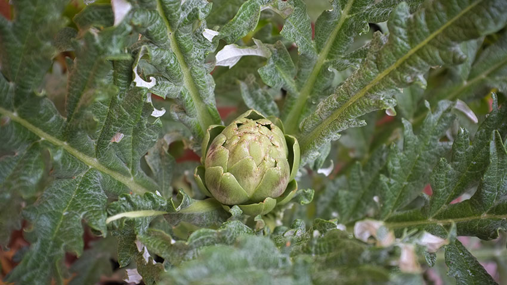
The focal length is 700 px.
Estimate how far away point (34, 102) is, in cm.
56.2
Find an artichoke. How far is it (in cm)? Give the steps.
Position in the image: (249, 163)
Edge pixels: (201, 161), (298, 166)
Size in pixels = √((298 - 201)² + (166 - 161)²) = 97 px
Real size ≈ 8.5 cm
Depth = focal length · real size / size in pixels = 700 · 8.5 / 97 = 61.3 cm
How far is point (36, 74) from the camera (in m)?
0.549
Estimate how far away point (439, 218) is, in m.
0.668
